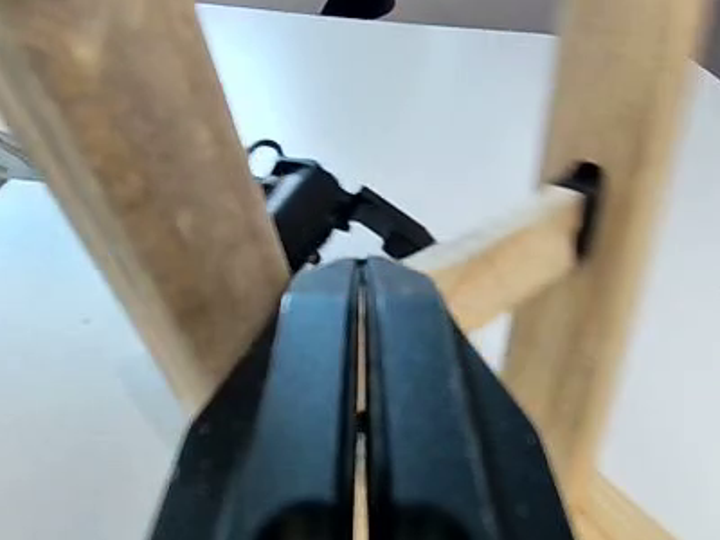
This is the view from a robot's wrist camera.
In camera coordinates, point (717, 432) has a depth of 0.271 m.
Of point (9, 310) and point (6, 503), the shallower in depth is point (6, 503).
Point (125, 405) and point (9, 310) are 0.101 m apart.
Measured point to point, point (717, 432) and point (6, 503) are 0.317 m apart.
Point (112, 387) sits 0.262 m from the camera.
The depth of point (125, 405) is 0.255 m.
